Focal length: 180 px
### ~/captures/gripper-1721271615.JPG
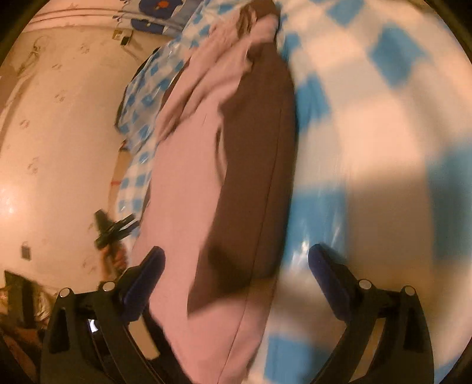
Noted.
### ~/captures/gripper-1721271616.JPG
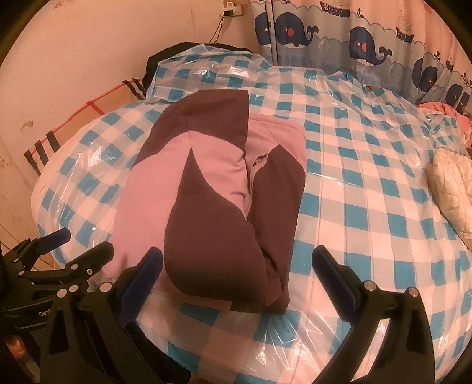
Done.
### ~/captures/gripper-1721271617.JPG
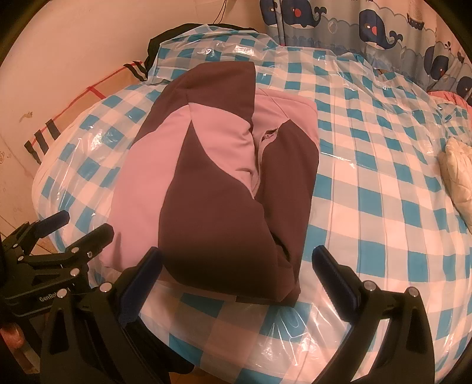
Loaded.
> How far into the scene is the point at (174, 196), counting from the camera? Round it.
15 centimeters
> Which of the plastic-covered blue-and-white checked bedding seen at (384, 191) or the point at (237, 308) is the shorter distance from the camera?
The point at (237, 308)
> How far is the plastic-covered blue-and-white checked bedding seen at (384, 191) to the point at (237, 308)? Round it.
34 centimeters
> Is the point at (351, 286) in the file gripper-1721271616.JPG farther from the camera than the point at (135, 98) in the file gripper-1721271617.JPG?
No
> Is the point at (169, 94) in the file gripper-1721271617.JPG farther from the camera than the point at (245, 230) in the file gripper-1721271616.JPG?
Yes
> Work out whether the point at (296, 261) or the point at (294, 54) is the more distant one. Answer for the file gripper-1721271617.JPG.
The point at (294, 54)
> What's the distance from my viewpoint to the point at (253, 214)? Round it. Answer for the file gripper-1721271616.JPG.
19 centimeters
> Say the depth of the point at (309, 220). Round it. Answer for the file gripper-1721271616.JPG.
31 centimeters
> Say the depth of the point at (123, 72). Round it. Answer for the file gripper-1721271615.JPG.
95 centimeters
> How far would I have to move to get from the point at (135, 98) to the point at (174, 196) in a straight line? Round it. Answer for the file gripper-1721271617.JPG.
55 centimeters
